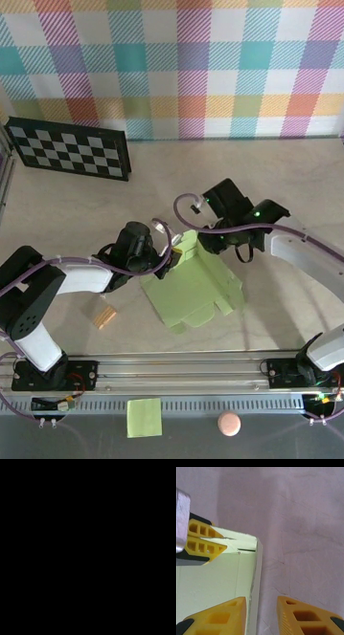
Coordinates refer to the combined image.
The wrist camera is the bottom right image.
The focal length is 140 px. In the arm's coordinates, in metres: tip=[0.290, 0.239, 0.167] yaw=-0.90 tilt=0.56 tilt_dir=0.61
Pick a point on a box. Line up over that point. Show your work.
Box: at (218, 579)
Going straight down, the gripper lands at: (257, 580)
Gap right in the picture ≈ -0.069 m
Gap up in the picture ≈ 0.002 m
Picture right, in the arm's axes = (cos(yaw), sin(yaw)) = (cos(-0.90), sin(-0.90)) = (0.622, -0.783)
Picture up, in the arm's axes = (-sin(yaw), cos(yaw)) = (0.783, 0.622)
Move = gap right * picture right + gap up * picture up = -0.069 * (0.622, -0.783) + 0.002 * (0.783, 0.622) = (-0.041, 0.055) m
New position = tip + move = (0.290, 0.239) + (-0.041, 0.055) = (0.249, 0.294) m
Distance to move = sqrt((-0.041)^2 + 0.055^2) = 0.069 m
Lined up to begin with (within 0.02 m)? 0.069 >= 0.02, so no
